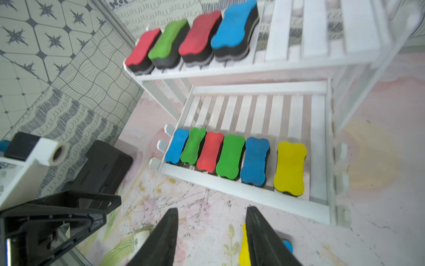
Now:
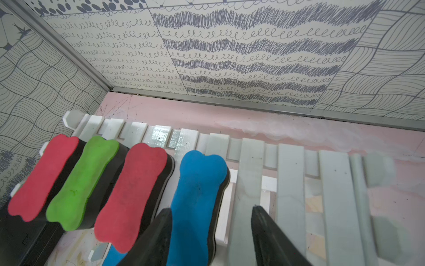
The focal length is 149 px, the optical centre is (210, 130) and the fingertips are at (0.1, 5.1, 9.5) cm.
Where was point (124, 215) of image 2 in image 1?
[196, 39]
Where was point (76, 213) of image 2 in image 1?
[165, 48]
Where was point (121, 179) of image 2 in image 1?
[191, 30]
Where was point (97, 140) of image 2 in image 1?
[171, 24]
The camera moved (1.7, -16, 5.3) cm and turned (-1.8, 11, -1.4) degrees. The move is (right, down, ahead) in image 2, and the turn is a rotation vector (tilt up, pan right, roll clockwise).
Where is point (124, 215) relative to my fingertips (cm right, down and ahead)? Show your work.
In image 1: (196, 39)
Lens distortion: small, but non-square pixels can throw off triangulation
Estimated depth ≈ 10.8 cm
Right of the camera ≈ -6.2 cm
Down from the camera ≈ 5.8 cm
From the fingertips = (right, down, depth) - fingertips = (-6.2, 5.8, 10.8) - (0.1, 5.1, 9.5) = (-6.3, 0.7, 1.3) cm
Between the fingers? no
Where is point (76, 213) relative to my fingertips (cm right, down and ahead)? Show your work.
In image 1: (165, 48)
Lens distortion: small, but non-square pixels can throw off triangulation
Estimated depth ≈ 11.4 cm
Right of the camera ≈ -10.3 cm
Down from the camera ≈ 5.9 cm
From the fingertips = (right, down, depth) - fingertips = (-10.3, 5.9, 11.4) - (0.1, 5.1, 9.5) = (-10.4, 0.8, 1.9) cm
Between the fingers? no
